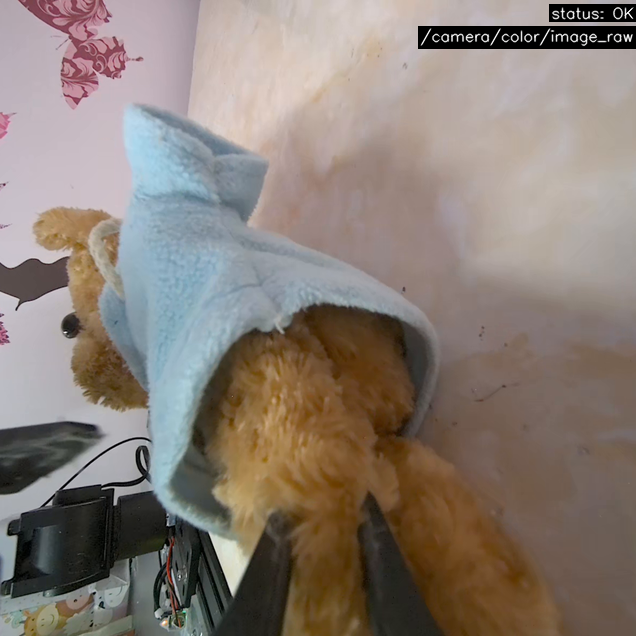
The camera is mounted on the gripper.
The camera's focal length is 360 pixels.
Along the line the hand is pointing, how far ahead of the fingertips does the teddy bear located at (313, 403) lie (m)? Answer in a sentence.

Looking down the gripper's axis, the fingertips are behind the teddy bear located at (313, 403) by 0.009 m.

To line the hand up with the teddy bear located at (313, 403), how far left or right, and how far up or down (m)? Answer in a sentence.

The gripper is lined up with the teddy bear located at (313, 403) once it moves 0.001 m to the left and 0.026 m up.

